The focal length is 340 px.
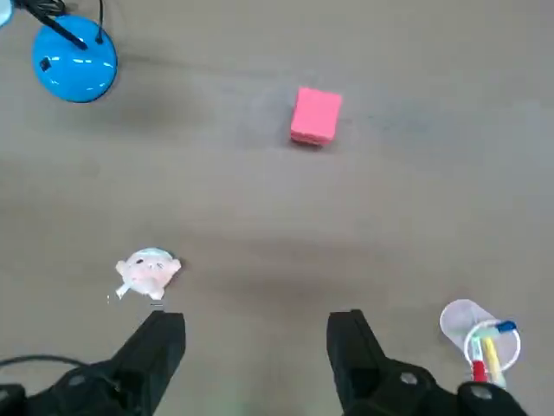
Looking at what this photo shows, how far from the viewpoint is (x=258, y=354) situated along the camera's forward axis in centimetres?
64.9

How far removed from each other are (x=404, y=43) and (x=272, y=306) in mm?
521

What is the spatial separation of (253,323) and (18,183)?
503 millimetres

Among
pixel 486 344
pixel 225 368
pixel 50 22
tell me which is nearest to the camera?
pixel 50 22

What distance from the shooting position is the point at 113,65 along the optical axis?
22.38 inches

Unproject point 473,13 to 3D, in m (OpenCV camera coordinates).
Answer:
(0.326, -0.332, 0.556)

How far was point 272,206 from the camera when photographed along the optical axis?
1.989 feet

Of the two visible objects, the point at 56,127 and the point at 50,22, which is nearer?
the point at 50,22

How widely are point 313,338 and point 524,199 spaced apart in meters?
0.463

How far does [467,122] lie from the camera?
0.581 m

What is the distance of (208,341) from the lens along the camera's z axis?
64.6 cm

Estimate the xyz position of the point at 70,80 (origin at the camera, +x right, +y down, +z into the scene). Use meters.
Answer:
(-0.358, -0.225, 0.568)

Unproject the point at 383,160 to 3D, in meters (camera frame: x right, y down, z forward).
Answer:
(0.183, -0.090, 0.592)

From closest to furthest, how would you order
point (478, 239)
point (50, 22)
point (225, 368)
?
point (50, 22) < point (478, 239) < point (225, 368)

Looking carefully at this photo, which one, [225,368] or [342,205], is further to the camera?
[225,368]

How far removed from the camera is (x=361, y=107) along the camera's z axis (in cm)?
57.9

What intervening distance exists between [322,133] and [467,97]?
301mm

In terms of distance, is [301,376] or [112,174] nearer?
[112,174]

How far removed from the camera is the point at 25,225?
0.616m

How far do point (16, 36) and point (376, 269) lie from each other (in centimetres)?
75.6

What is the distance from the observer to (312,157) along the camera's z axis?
23.36 inches

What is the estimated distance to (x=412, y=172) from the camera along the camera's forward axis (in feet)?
1.950

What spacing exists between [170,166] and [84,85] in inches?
7.78
